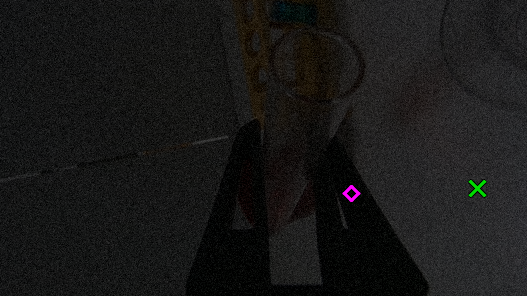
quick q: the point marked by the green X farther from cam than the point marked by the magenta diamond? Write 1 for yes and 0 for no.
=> 1
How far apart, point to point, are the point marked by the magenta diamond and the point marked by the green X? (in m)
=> 0.17 m
